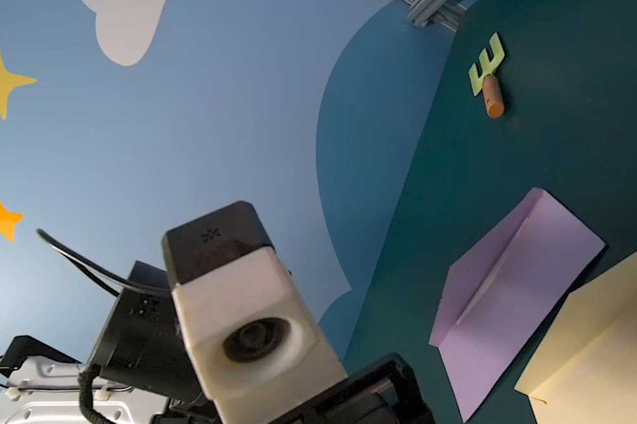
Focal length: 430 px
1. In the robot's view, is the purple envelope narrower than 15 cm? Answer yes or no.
yes
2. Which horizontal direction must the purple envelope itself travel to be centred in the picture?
left
